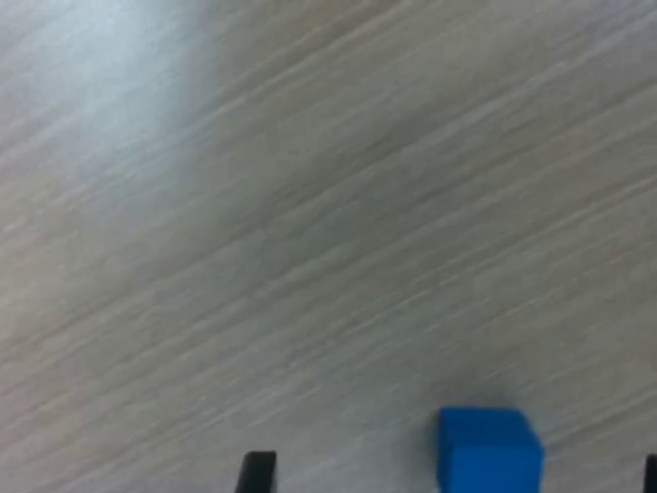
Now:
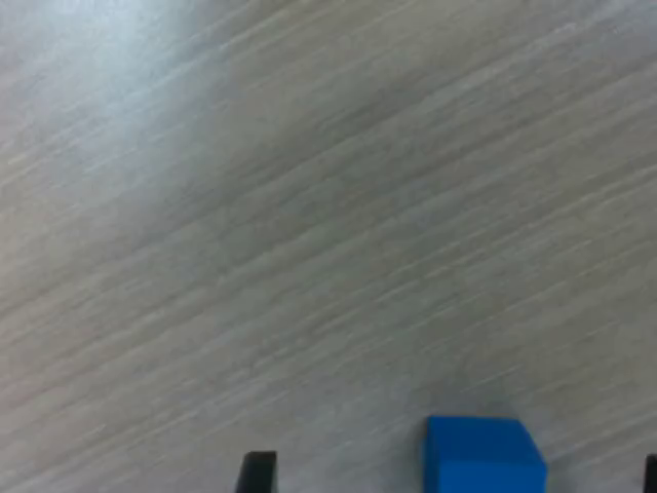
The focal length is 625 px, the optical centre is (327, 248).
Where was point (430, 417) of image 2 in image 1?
[442, 409]
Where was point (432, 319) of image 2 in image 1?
[446, 322]
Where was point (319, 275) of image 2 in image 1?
[345, 286]
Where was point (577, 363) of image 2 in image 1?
[573, 357]
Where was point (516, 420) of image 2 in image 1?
[517, 410]
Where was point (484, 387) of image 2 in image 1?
[491, 380]
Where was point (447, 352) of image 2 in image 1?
[459, 351]
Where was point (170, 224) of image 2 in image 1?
[213, 244]
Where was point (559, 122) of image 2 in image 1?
[554, 148]
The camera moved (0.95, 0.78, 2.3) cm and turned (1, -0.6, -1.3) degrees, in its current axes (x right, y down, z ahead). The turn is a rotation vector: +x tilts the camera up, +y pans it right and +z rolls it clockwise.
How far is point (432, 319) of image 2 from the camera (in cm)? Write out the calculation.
In image 1: (446, 322)
Lens distortion: small
Corrected for the turn = (446, 322) rotated by (-1, 0.6, 1.3) degrees = (451, 336)
Shift in x = 451 - 432 = 19 px
Pixels from centre = 451 - 327 = 124 px
Depth = (focal length · move right - pixels from centre · move ahead) / shift = (625 · 0.95 - 124 · 2.3) / 19 = (593.75 - 285.2) / 19 = 308.55 / 19 = 16.2 cm
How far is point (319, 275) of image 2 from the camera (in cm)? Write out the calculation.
In image 1: (345, 286)
Lens distortion: small
Corrected for the turn = (345, 286) rotated by (-1, 0.6, 1.3) degrees = (351, 297)
Shift in x = 351 - 319 = 32 px
Pixels from centre = 351 - 327 = 24 px
Depth = (focal length · move right - pixels from centre · move ahead) / shift = (625 · 0.95 - 24 · 2.3) / 32 = (593.75 - 55.2) / 32 = 538.55 / 32 = 16.8 cm
